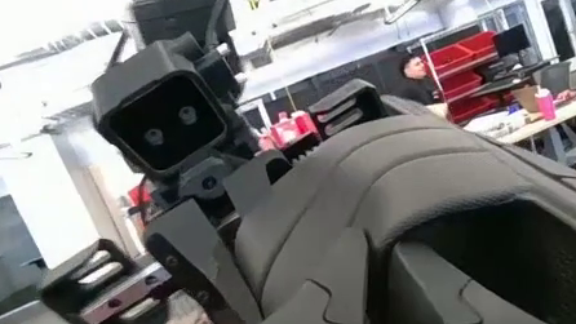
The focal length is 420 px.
Work out how far pixel (79, 240) is from the camera's viewpoint. Write numbers in words. -> Sixteen feet.
distance from camera to pixel (296, 57)? Write numbers in words. -> Sixteen feet.
which one is more distant pixel (205, 159) or pixel (88, 223) -> Pixel (88, 223).
Can you tell how far pixel (302, 76) is from the camera? Write numbers in words. -> Sixteen feet.
Which is the more distant of pixel (227, 149) and pixel (202, 248)? -> Pixel (227, 149).
